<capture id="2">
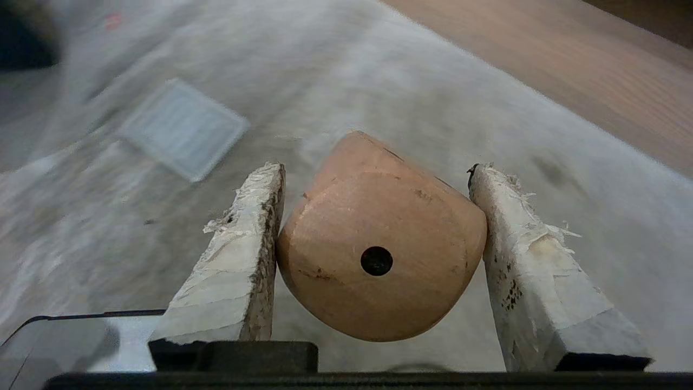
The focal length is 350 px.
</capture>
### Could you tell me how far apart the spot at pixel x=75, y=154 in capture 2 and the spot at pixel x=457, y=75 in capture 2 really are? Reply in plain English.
Between the spot at pixel x=75, y=154 in capture 2 and the spot at pixel x=457, y=75 in capture 2, the distance is 91.9 cm.

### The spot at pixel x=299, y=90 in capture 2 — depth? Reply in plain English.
The distance from the camera to the spot at pixel x=299, y=90 in capture 2 comes out to 82.7 cm.

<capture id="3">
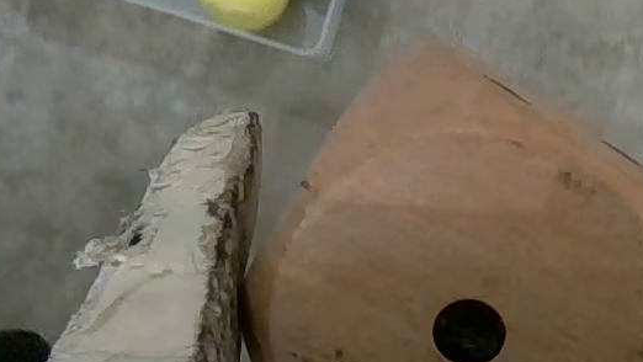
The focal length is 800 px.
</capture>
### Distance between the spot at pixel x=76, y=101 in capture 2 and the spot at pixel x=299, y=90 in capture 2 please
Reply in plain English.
As the crow flies, the spot at pixel x=76, y=101 in capture 2 to the spot at pixel x=299, y=90 in capture 2 is 58.2 cm.

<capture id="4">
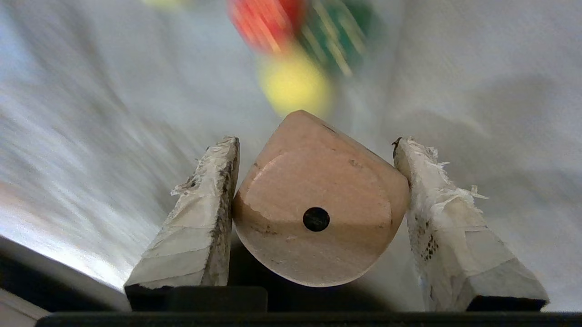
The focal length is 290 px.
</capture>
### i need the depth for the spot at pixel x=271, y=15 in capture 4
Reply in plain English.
Measured from the camera, the spot at pixel x=271, y=15 in capture 4 is 24.0 cm away.

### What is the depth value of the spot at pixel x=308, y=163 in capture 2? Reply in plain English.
Relative to the camera, the spot at pixel x=308, y=163 in capture 2 sits at a depth of 75.4 cm.

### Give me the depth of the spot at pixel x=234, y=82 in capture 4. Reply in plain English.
The spot at pixel x=234, y=82 in capture 4 sits 35.1 cm from the camera.

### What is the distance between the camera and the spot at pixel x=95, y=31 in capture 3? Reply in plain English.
The spot at pixel x=95, y=31 in capture 3 is at a depth of 62.9 cm.

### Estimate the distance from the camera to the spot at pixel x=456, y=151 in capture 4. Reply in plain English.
The distance from the camera to the spot at pixel x=456, y=151 in capture 4 is 31.0 cm.

